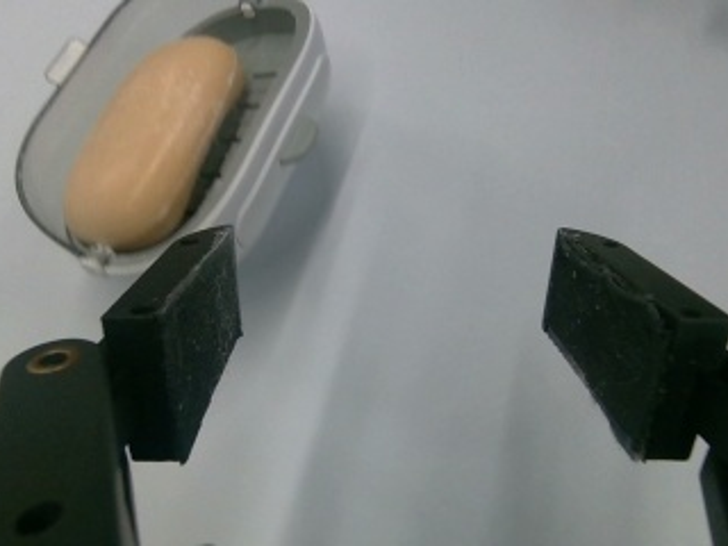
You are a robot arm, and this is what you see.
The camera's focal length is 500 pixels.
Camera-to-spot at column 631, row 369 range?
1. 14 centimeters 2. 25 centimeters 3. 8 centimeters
3
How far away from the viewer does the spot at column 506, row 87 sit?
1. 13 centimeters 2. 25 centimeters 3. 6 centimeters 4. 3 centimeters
2
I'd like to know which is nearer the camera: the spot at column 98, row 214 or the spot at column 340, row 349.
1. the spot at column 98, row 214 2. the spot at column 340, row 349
1
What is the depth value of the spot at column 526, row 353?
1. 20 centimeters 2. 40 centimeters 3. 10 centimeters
1
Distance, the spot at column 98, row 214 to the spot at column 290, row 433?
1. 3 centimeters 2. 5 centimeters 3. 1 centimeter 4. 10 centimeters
4
